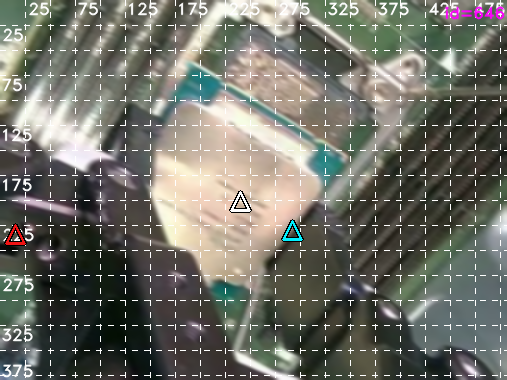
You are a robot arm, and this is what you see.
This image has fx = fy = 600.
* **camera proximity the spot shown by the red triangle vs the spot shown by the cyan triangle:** The spot shown by the red triangle.
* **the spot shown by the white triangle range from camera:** 0.15 m.
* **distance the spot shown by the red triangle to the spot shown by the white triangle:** 0.06 m.
